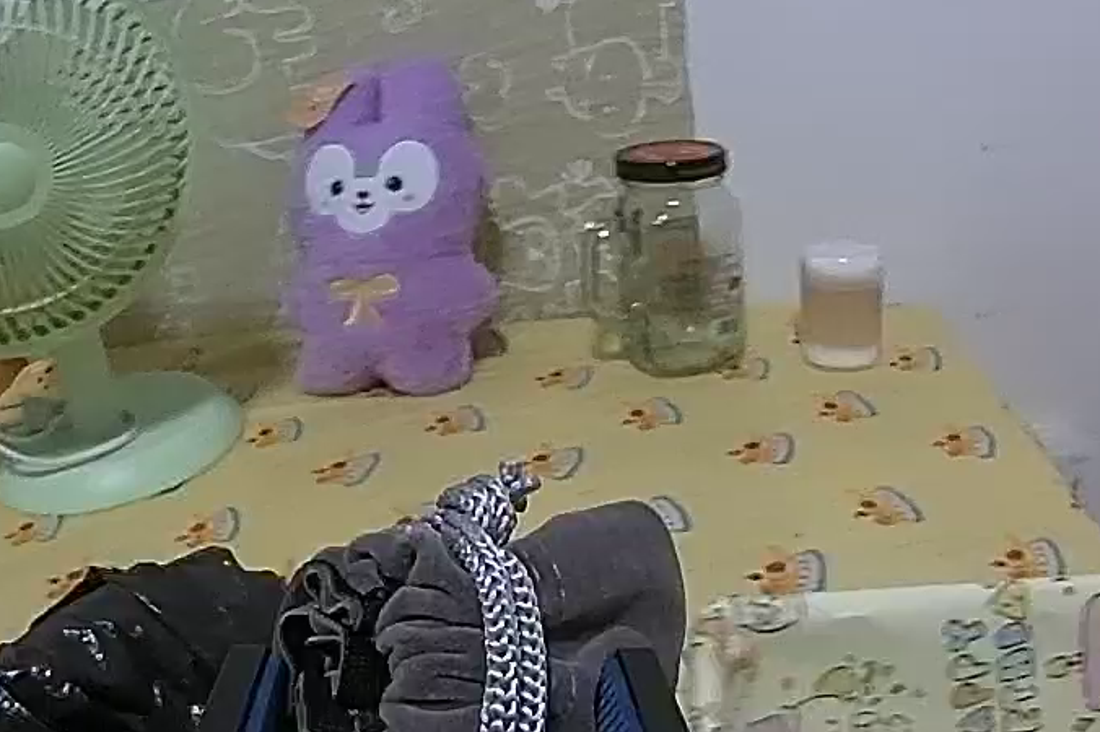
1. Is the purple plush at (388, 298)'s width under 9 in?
yes
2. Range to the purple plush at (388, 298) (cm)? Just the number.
63.7
